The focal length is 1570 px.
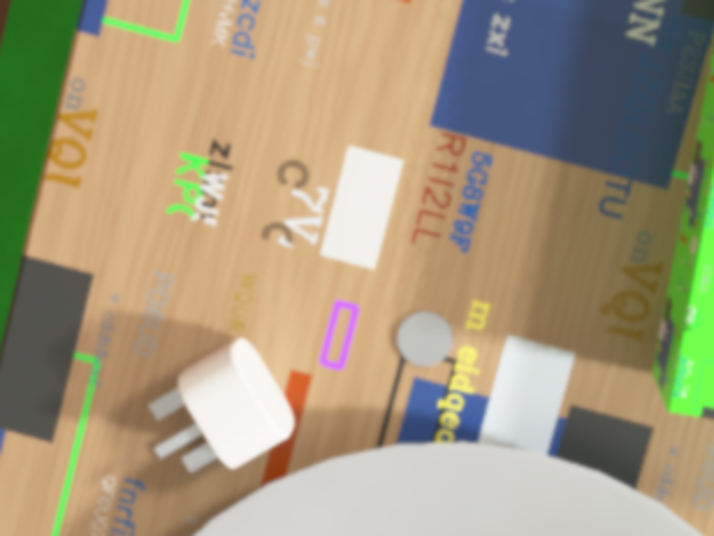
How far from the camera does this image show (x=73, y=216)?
560 millimetres

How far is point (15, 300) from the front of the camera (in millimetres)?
567

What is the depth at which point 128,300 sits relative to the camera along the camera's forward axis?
22.14 inches

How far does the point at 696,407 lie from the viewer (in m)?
0.490
